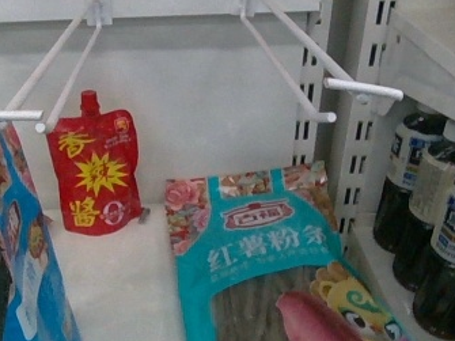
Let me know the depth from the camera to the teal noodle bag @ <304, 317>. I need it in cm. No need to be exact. 46 cm
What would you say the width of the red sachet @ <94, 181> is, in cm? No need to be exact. 9 cm
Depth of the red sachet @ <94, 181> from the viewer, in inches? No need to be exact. 24 in
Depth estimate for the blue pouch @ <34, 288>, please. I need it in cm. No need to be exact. 41 cm
